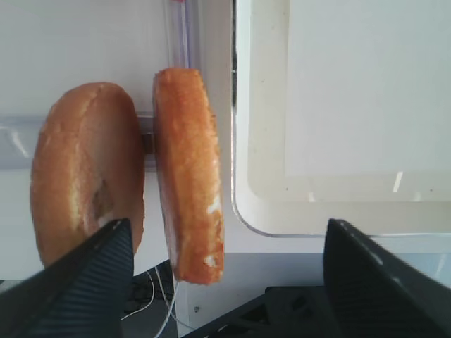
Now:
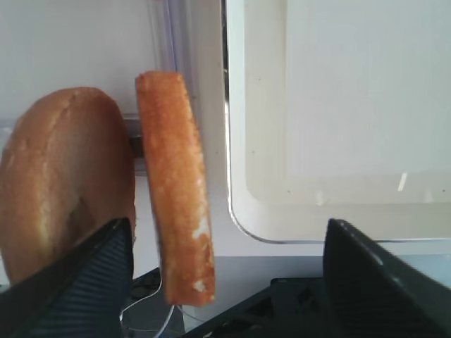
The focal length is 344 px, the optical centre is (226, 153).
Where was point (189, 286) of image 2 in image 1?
[201, 260]
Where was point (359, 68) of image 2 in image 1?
[354, 74]
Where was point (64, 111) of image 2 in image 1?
[92, 101]
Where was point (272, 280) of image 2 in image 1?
[266, 288]
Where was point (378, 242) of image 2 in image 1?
[371, 237]
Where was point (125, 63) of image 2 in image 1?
[139, 65]
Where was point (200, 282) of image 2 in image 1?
[211, 256]
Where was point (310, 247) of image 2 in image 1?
[308, 242]
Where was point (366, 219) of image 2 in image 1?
[359, 216]
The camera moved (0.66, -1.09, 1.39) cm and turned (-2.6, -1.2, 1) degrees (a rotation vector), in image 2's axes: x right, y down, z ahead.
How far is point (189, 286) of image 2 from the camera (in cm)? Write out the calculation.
In image 1: (201, 260)
Lens distortion: small
Without the rotation = (201, 260) rotated by (2.6, 1.2, -1) degrees = (210, 243)
Disparity in y = 243 - 286 = -43 px
Pixels from centre = 243 - 153 = 90 px
Depth = (focal length · move down - pixels from centre · move ahead) / disparity = (344 · (-1.09) - 90 · 1.39) / (-43) = (-374.96 - 125.1) / (-43) = -500.06 / (-43) = 11.6 cm
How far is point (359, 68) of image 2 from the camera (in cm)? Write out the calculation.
In image 1: (354, 74)
Lens distortion: small
Without the rotation = (354, 74) rotated by (2.6, 1.2, -1) degrees = (362, 54)
Disparity in y = 54 - 68 = -14 px
Pixels from centre = 54 - 153 = -99 px
Depth = (focal length · move down - pixels from centre · move ahead) / disparity = (344 · (-1.09) - (-99) · 1.39) / (-14) = (-374.96 - (-137.61)) / (-14) = -237.35 / (-14) = 17.0 cm
